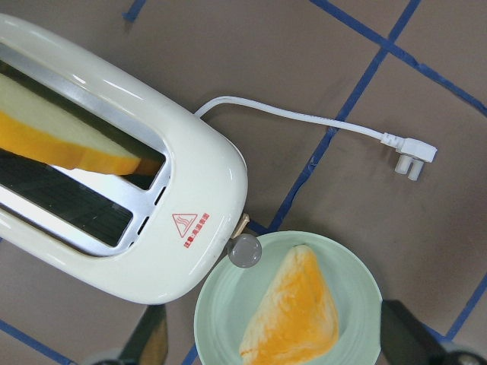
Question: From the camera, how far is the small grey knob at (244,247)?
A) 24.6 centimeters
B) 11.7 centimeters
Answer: A) 24.6 centimeters

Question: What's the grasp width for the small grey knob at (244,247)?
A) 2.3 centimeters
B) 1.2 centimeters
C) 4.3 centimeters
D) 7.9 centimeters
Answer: A) 2.3 centimeters

